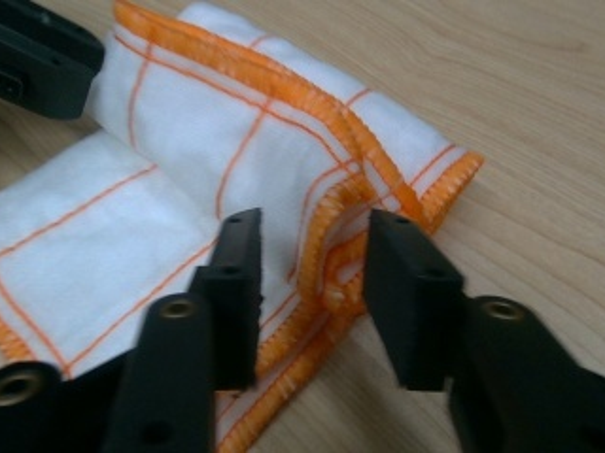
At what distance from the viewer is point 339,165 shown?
11.9 cm

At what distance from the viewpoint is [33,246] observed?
0.428 feet

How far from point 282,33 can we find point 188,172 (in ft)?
0.366

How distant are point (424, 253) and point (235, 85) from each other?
82 millimetres

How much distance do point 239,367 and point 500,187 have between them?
12.5 cm

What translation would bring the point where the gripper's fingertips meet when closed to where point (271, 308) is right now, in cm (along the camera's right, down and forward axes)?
(-1.1, 1.9, 1.6)

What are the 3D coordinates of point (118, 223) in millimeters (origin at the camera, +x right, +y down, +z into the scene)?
(-64, -1, 139)

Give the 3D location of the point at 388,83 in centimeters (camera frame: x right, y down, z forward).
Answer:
(3.8, -6.4, 18.7)

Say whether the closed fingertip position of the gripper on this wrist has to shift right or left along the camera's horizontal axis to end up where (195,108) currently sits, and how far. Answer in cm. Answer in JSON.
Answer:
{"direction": "left", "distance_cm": 3.7}

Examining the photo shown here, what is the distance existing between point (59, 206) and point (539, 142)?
18.3cm

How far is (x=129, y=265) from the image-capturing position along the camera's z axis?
13.2cm

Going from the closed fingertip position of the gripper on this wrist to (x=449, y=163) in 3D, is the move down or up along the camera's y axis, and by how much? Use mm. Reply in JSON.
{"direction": "up", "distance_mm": 27}

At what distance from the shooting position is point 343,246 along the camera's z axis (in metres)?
0.114

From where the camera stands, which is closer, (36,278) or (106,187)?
(36,278)

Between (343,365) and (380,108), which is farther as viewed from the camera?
(380,108)

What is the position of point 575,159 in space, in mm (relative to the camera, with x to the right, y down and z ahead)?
(103, -25, 162)

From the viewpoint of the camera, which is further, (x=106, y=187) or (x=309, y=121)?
(x=106, y=187)

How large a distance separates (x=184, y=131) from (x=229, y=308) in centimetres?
8.8

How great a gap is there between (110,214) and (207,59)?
63 millimetres

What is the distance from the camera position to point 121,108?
0.149 m

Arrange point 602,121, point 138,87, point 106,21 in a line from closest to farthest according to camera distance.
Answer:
point 138,87 < point 602,121 < point 106,21

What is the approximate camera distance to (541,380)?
54 mm

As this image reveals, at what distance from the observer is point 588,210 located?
0.150 m

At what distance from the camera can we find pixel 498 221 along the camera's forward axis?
149 millimetres

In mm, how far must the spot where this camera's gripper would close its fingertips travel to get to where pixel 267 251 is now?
14

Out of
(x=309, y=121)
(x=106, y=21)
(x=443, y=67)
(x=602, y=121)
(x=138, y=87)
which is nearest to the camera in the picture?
(x=309, y=121)

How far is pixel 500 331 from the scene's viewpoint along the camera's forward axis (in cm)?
6.4
